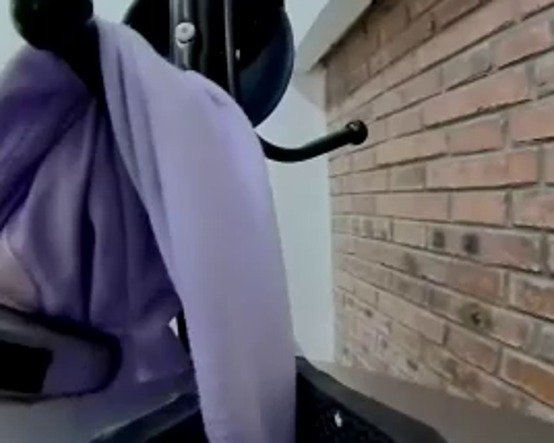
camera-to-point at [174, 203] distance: 0.085 m
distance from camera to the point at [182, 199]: 0.085 m
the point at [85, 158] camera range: 0.102 m
